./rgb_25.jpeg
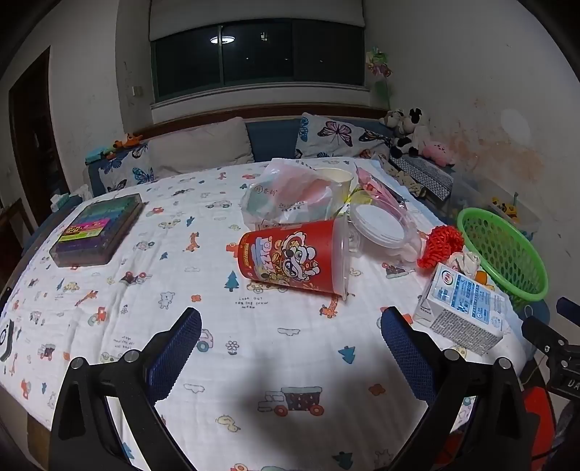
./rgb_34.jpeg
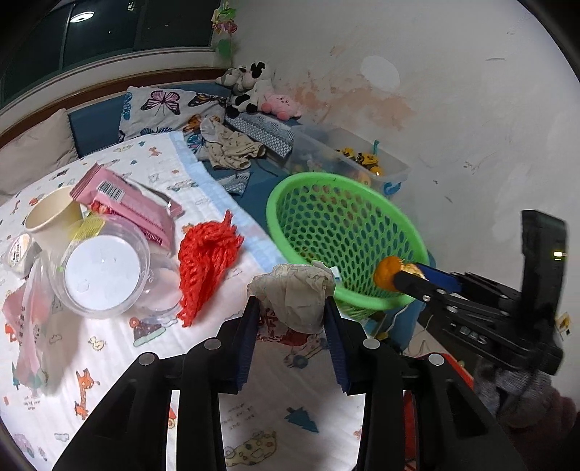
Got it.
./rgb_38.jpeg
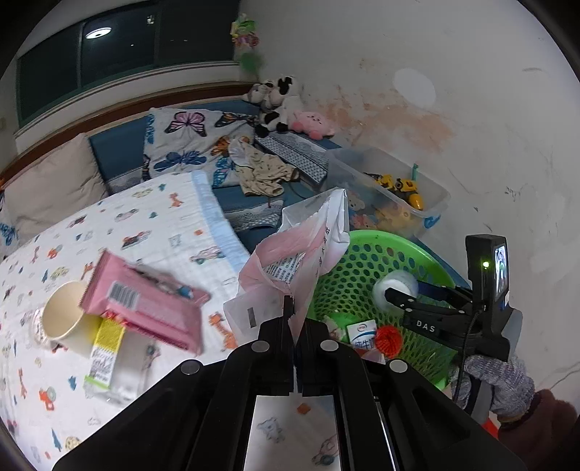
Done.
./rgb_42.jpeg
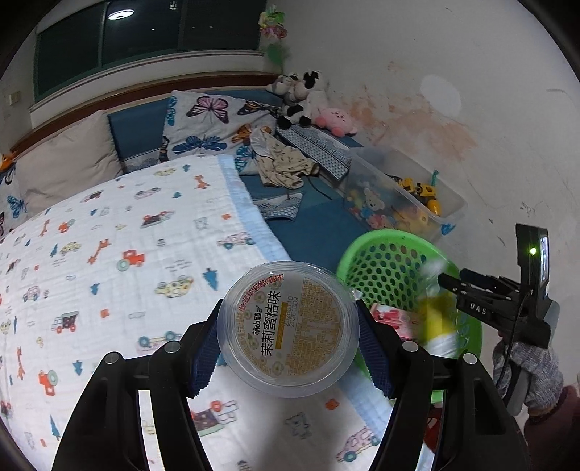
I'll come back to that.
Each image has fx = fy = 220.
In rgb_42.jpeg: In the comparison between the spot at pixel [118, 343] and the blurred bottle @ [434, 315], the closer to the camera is the spot at pixel [118, 343].
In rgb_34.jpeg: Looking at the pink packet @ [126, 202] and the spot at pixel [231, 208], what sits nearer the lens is the pink packet @ [126, 202].
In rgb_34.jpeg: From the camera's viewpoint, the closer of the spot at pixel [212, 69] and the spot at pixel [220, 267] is the spot at pixel [220, 267].
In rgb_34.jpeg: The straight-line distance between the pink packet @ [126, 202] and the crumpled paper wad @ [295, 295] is one hundred ninety millimetres.
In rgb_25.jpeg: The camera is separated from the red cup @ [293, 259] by two hundred twelve millimetres.
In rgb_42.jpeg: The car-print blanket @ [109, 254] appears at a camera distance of two hundred forty-four millimetres.
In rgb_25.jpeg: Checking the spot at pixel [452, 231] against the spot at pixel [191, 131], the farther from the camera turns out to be the spot at pixel [191, 131].
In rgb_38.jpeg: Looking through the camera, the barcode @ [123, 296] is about one hundred fifty-eight millimetres away.
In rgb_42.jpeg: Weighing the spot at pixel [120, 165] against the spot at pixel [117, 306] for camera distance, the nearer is the spot at pixel [117, 306].
